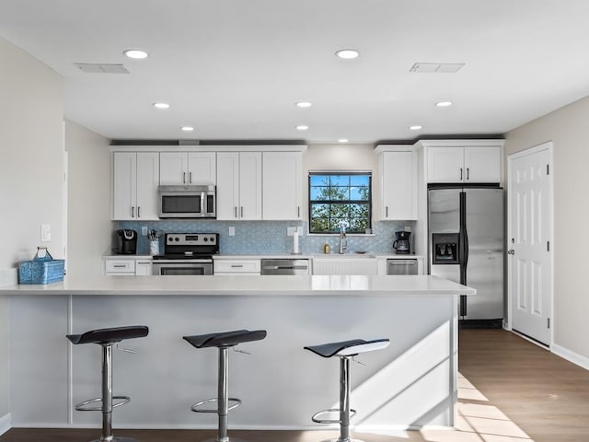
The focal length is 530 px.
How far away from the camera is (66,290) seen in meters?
3.07

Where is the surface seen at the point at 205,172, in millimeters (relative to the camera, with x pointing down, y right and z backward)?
(-609, -1119, -6625)

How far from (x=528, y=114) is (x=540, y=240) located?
1.28 metres

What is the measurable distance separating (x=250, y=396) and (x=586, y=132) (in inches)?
141

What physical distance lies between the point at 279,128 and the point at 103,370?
370 centimetres

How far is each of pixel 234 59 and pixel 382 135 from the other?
3305mm

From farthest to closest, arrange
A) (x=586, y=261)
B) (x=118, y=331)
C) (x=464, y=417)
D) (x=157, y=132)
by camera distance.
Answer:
(x=157, y=132) > (x=586, y=261) > (x=464, y=417) > (x=118, y=331)

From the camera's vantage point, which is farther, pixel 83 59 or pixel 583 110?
pixel 583 110

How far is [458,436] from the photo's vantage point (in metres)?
3.15

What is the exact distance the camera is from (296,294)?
3.05m

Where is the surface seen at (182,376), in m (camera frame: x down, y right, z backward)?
(0.97, -0.70, -3.28)

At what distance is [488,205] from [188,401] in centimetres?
437

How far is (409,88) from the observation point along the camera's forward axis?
427 cm

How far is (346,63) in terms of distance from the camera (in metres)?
3.57

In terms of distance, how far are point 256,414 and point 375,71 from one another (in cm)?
247

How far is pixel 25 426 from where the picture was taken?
325 cm

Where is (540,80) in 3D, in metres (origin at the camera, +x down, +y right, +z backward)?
(-1.07, 1.88, -4.02)

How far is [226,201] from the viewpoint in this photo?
21.8 feet

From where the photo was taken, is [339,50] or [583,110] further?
[583,110]

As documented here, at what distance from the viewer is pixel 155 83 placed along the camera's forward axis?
4.07 meters

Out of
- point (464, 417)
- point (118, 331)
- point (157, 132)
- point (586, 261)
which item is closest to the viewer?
point (118, 331)

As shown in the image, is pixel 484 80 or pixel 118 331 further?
pixel 484 80

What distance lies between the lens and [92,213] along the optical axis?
6.08m
